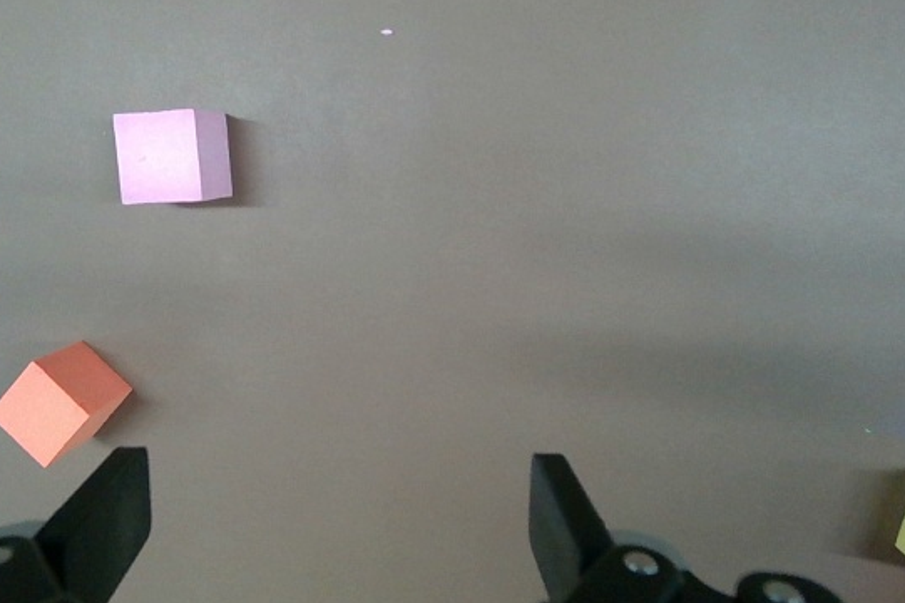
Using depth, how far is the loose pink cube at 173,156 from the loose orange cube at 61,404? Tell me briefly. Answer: Around 0.203 meters, point to point.
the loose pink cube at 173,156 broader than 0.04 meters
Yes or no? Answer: Yes.
